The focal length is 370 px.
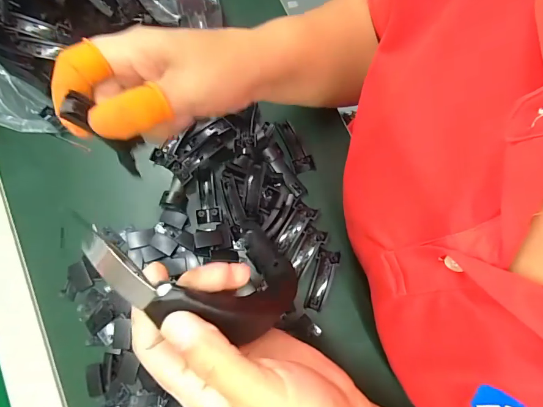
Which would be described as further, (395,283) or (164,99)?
(395,283)

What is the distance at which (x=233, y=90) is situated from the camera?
0.228 meters

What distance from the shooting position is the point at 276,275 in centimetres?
27.0

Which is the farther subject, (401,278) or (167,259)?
(167,259)

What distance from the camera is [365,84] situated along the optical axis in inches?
11.16

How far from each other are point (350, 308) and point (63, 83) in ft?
0.973

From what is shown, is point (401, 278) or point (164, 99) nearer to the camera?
point (164, 99)

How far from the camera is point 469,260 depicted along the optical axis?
204 mm

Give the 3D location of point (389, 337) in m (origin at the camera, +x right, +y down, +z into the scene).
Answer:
(0.081, 0.092, 0.251)

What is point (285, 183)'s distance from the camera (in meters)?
0.371

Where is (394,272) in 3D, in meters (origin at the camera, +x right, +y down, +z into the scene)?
(0.082, 0.046, 0.244)

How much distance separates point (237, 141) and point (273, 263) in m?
0.145

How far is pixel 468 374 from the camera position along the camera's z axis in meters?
0.203

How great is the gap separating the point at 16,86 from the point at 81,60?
0.235 metres

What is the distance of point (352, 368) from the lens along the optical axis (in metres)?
0.335

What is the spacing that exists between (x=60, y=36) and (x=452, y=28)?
376 mm

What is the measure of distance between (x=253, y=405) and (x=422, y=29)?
23.4cm

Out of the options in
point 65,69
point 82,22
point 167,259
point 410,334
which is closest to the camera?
point 65,69

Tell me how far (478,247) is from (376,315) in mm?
87

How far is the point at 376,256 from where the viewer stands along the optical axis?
255mm

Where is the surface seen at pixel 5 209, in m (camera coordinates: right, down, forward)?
(-0.257, 0.006, 0.351)

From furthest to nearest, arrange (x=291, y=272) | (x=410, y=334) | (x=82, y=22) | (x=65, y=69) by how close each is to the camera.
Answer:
1. (x=82, y=22)
2. (x=291, y=272)
3. (x=410, y=334)
4. (x=65, y=69)

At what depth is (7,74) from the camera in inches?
14.18
